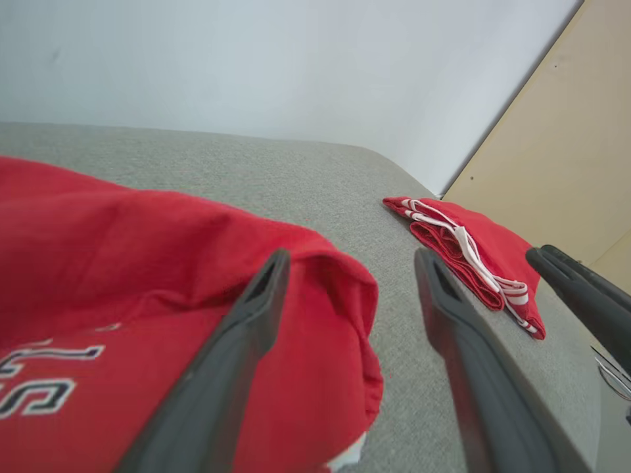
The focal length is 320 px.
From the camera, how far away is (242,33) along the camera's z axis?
0.44 metres

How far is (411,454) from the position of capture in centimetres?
16.3

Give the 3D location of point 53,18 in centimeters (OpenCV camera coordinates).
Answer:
(-27.1, -22.6, 33.0)

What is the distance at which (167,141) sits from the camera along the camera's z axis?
31.2 cm

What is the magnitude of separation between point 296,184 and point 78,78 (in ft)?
0.96

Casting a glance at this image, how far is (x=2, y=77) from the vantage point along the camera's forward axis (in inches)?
13.25

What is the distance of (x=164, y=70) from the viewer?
427mm

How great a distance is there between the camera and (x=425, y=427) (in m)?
0.18

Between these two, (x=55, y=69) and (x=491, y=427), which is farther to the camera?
(x=55, y=69)

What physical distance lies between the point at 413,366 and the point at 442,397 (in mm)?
26

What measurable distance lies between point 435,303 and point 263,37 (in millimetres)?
490

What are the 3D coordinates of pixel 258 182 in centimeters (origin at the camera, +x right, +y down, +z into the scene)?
(-5.5, -5.2, 31.3)

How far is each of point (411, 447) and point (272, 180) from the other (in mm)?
250

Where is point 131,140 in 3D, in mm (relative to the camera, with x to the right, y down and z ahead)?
(-161, -84, 291)

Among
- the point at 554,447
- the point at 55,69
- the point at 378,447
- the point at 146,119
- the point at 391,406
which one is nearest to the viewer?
the point at 554,447

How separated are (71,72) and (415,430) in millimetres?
490

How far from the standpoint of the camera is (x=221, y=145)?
346mm

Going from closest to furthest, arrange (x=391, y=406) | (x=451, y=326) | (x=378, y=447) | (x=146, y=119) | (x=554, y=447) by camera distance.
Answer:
1. (x=554, y=447)
2. (x=451, y=326)
3. (x=378, y=447)
4. (x=391, y=406)
5. (x=146, y=119)

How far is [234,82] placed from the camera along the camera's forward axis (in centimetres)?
47.5

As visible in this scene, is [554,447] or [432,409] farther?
[432,409]

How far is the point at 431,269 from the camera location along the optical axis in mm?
89

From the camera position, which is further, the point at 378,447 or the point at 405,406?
the point at 405,406

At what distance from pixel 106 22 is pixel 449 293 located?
465 millimetres
